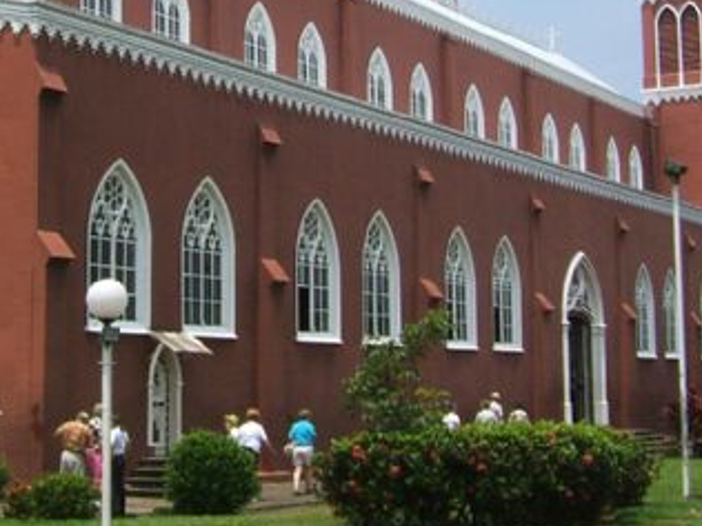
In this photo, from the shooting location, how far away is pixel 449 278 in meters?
35.6

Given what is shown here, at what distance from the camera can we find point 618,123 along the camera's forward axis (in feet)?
196

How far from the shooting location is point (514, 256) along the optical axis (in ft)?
127

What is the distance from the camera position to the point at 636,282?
150 feet

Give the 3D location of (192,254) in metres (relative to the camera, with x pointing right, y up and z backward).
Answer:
(-2.68, 0.15, -26.74)

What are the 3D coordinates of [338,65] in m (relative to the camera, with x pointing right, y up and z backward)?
(-0.31, 5.10, -40.74)

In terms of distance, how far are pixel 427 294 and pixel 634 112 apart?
2986 cm

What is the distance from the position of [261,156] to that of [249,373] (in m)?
3.89

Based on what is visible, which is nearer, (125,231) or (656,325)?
(125,231)

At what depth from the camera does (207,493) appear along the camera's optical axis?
21.8 metres

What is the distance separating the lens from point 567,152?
54789 millimetres

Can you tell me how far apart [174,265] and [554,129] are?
3001 cm

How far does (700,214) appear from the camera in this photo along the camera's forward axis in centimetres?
5260

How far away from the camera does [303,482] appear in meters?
26.8

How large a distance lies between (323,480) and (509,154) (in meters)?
21.1

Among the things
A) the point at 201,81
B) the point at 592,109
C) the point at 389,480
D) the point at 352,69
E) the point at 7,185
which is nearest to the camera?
the point at 389,480

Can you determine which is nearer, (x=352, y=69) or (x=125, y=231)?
(x=125, y=231)

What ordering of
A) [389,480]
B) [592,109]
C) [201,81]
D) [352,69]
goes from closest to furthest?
1. [389,480]
2. [201,81]
3. [352,69]
4. [592,109]

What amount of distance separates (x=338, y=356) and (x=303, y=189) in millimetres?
3304

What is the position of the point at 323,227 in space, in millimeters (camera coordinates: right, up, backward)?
(-538, 690, -30682)

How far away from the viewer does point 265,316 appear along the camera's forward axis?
27880 mm

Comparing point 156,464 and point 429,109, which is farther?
point 429,109

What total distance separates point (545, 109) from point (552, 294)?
46.9ft
